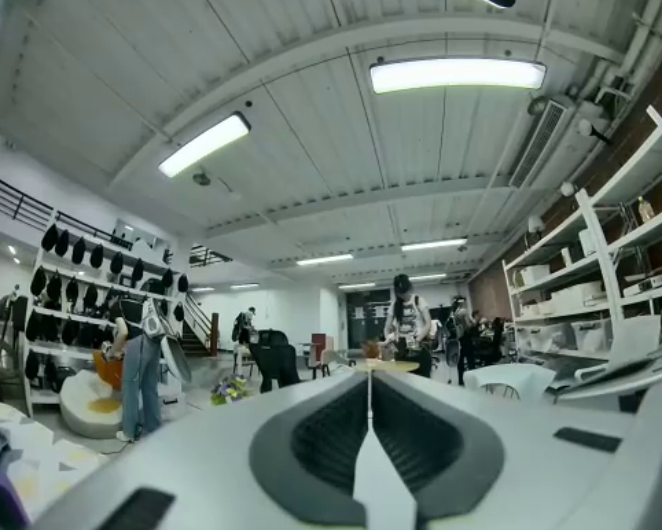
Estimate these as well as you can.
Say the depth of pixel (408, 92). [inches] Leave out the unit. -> 56.8
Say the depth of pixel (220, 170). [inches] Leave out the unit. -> 97.5
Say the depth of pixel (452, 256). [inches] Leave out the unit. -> 180.6
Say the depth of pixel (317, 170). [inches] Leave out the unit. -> 98.8
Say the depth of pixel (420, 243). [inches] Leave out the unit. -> 142.5
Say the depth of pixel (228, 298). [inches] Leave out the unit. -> 213.5
